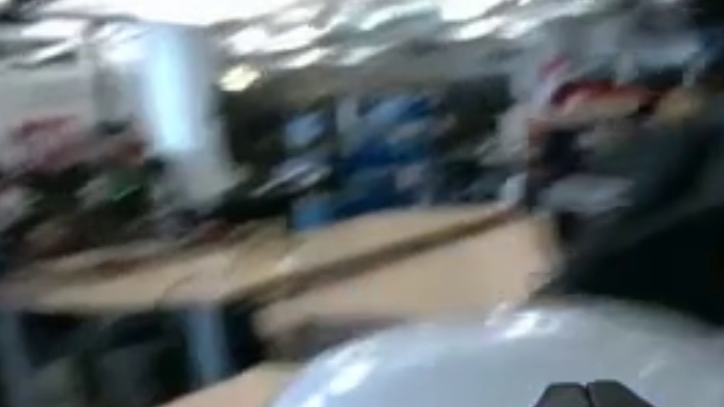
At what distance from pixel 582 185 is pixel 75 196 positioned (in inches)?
144.37

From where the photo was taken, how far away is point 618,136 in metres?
0.27

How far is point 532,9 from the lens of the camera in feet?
19.13

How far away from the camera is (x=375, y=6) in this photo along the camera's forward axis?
19.500 ft

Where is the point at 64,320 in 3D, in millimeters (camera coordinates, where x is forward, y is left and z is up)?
(3528, 1086, -445)

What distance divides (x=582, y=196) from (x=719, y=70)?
0.06m

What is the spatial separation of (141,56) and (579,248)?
5.76 metres

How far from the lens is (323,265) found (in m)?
2.75

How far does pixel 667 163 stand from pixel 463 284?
2141 mm

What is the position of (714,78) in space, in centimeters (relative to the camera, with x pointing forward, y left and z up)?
(26.0, -10.7, 3.8)

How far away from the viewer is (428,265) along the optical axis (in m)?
2.79

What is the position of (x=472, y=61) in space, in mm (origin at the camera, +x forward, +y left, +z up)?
(5913, -742, 927)

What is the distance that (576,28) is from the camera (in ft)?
19.00

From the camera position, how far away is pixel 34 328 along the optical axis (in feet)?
11.30

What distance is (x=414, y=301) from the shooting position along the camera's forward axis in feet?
7.23

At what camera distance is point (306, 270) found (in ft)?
8.79
